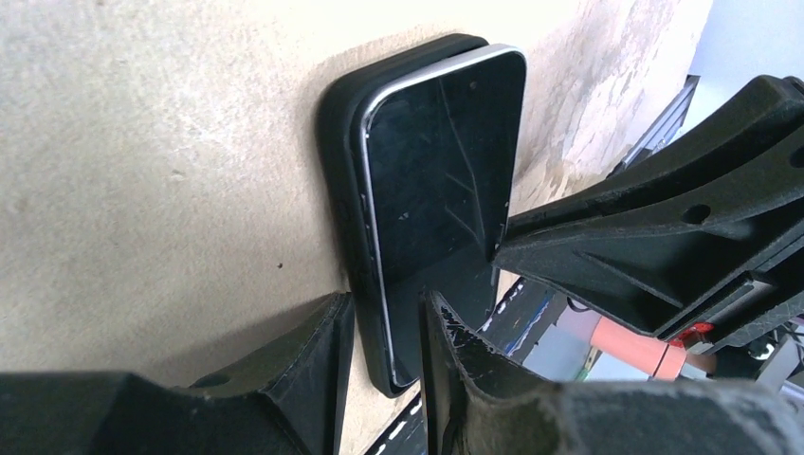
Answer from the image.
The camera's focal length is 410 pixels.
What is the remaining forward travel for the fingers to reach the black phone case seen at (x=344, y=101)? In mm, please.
Around 15 millimeters to go.
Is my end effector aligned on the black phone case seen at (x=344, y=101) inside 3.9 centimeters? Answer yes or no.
No
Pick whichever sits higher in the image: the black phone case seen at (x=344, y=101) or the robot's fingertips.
In the image, the black phone case seen at (x=344, y=101) appears higher than the robot's fingertips.
